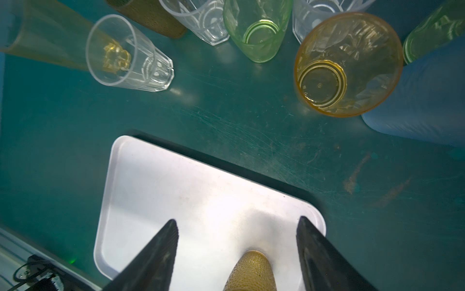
How far does the hand have to reach forward to get level with the short brown dimpled tumbler at (146, 11)?
[a] 7.4 inches
[b] 21.4 inches
[c] 15.0 inches
[d] 10.5 inches
a
Give me the in-plane correction for aiming the gripper at the short brown dimpled tumbler at (146, 11).
[a] 4.3 inches left, 4.9 inches down
[b] 4.3 inches left, 4.9 inches up
[c] 4.3 inches right, 4.9 inches down
[d] 4.3 inches right, 4.9 inches up
b
